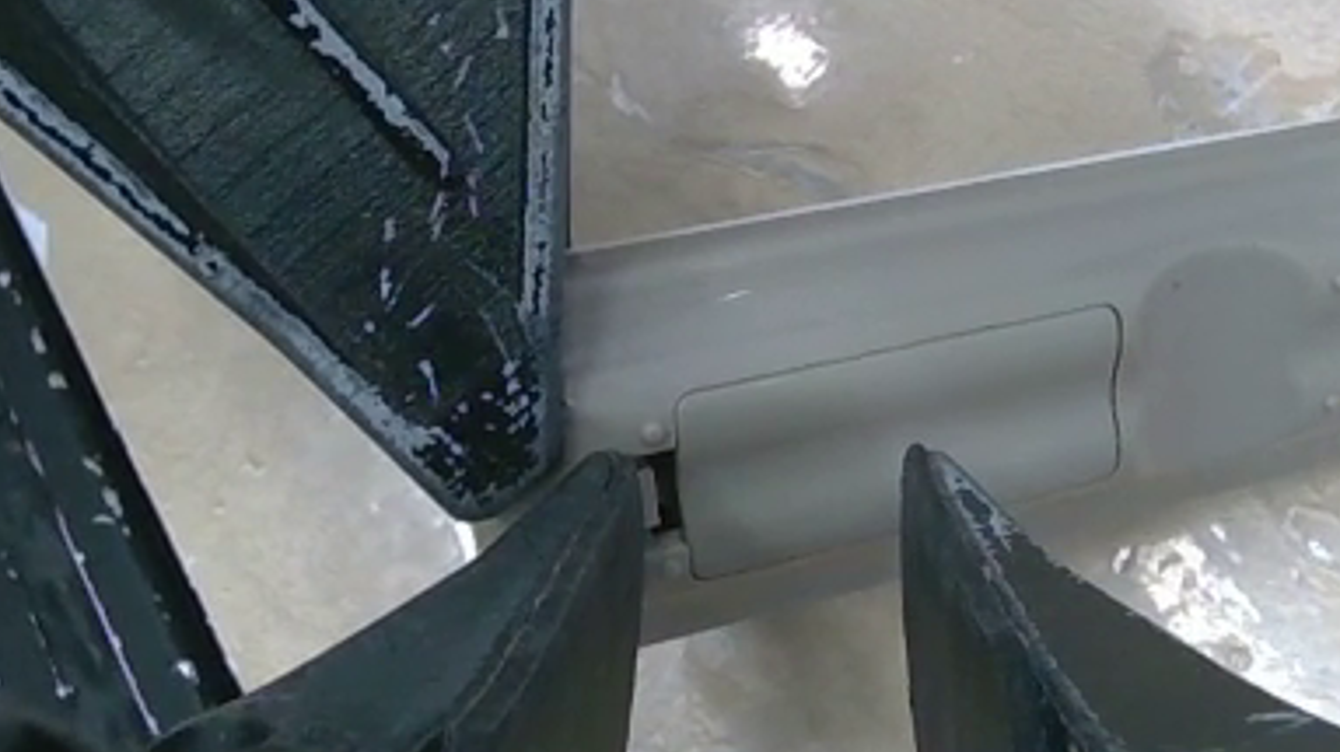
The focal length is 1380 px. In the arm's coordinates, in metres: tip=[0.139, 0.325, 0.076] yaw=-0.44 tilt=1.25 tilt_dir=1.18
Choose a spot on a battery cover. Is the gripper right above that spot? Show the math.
Battery cover: at (890, 417)
Where the gripper would land: (768, 488)
Error right in the picture ≈ 0.014 m
Error up in the picture ≈ 0.009 m
Picture right, in the arm's axes = (cos(yaw), sin(yaw)) = (cos(-0.44), sin(-0.44)) = (0.905, -0.426)
Picture up, in the arm's axes = (-sin(yaw), cos(yaw)) = (0.426, 0.905)
Move = error right · picture right + error up · picture up = 0.014 · (0.905, -0.426) + 0.009 · (0.426, 0.905) = (0.017, 0.002) m
New position = tip + move = (0.139, 0.325) + (0.017, 0.002) = (0.156, 0.327) m
Distance to move = √(0.017² + 0.002²) = 0.017 m
Lined up (within 0.02 m)? 0.017 < 0.02, so yes
